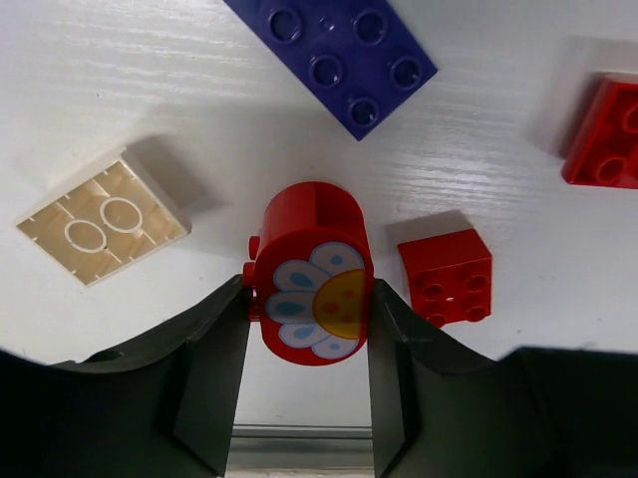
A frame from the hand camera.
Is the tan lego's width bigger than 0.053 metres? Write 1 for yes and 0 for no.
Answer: 0
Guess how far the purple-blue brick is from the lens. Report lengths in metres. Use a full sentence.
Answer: The range from the camera to the purple-blue brick is 0.110 metres.
